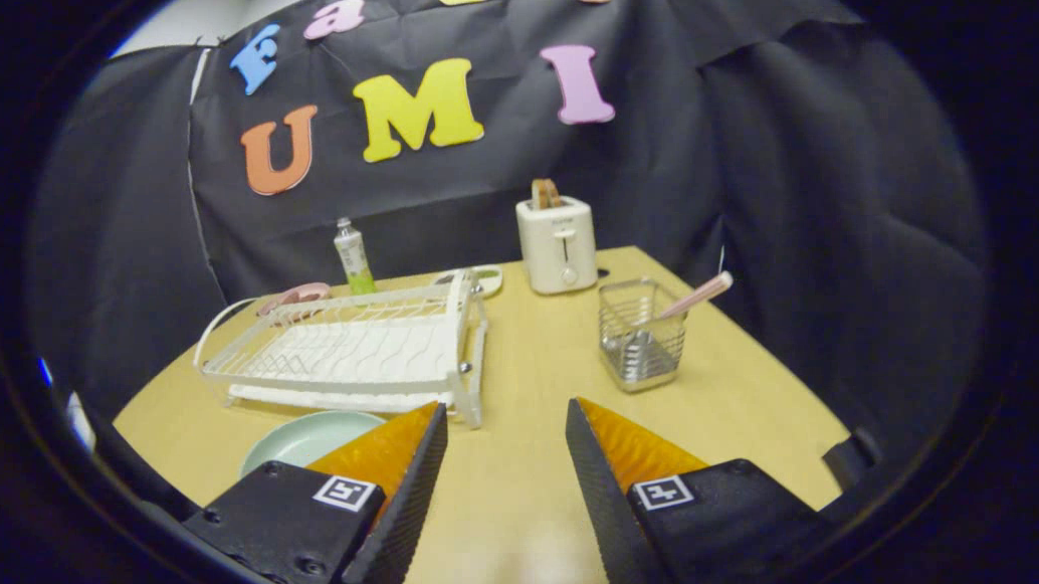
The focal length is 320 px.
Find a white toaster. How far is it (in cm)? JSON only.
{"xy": [557, 241], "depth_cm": 55.3}
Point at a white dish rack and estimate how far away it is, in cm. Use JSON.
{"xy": [352, 352], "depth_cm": 44.6}
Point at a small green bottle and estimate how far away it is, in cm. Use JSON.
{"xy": [353, 257], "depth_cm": 63.4}
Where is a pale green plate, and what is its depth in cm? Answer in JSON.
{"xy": [305, 436], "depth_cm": 25.5}
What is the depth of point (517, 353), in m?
0.437
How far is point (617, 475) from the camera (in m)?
0.077
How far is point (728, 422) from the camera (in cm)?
23.0
